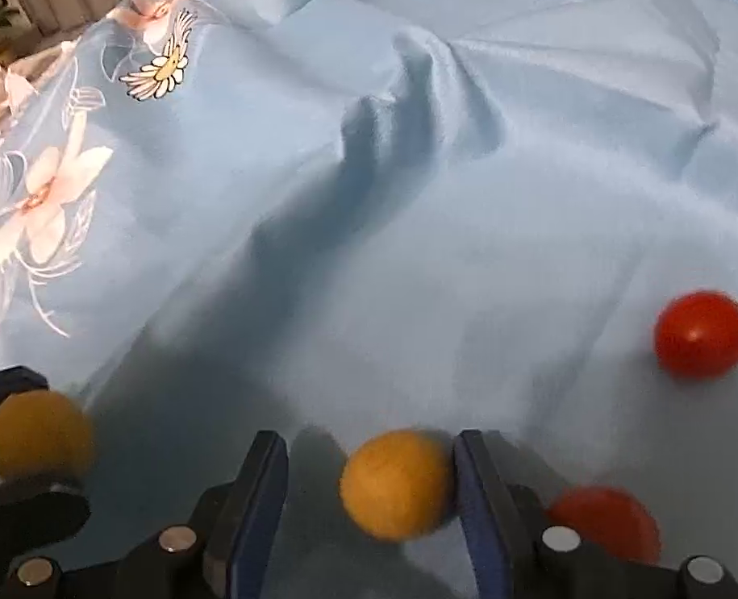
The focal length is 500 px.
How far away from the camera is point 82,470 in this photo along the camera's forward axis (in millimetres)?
86

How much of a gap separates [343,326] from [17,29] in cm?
241.8

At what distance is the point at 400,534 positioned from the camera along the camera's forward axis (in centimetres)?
10.3

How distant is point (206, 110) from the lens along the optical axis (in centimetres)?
21.3

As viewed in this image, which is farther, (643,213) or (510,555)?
(643,213)

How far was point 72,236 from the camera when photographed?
192 mm

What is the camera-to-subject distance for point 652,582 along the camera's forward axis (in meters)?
0.062

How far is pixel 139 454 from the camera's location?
0.385 feet

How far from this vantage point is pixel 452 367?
136 mm

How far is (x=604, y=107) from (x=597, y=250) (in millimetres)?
55

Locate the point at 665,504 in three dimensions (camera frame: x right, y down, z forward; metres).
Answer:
(0.078, 0.053, 0.104)

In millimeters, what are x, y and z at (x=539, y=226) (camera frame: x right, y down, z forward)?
(57, -25, 157)

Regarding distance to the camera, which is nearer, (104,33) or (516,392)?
(516,392)

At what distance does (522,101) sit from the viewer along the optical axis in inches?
6.78

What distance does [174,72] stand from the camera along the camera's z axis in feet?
0.824

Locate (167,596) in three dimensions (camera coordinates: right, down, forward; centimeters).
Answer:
(-3.0, 4.4, 5.9)

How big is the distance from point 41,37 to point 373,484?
251.5 centimetres

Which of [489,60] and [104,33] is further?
[104,33]

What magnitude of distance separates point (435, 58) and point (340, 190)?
0.226ft

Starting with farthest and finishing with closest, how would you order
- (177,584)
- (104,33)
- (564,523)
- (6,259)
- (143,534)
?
(104,33) > (6,259) > (143,534) > (564,523) > (177,584)

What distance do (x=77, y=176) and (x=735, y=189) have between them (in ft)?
0.935

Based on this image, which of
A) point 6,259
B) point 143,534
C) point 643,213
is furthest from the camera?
point 6,259

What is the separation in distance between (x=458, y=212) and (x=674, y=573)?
0.129 metres
